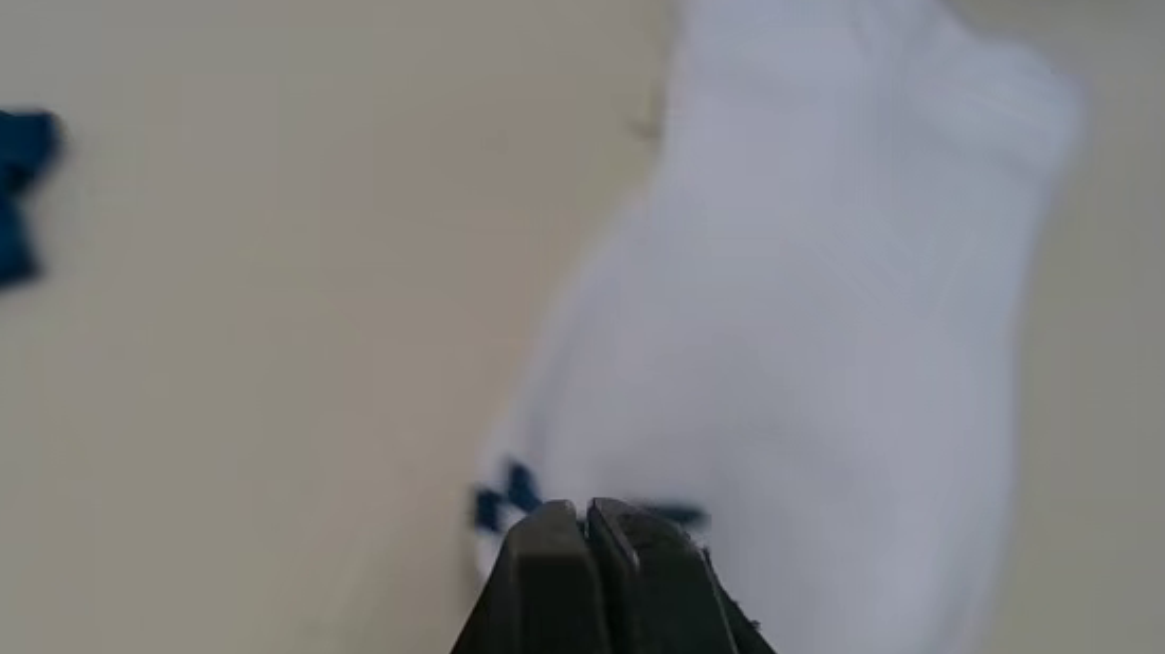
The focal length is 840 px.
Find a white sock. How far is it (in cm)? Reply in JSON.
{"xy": [831, 451], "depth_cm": 13.5}
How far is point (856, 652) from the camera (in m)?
0.12
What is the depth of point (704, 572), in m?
0.07
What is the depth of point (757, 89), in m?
0.20
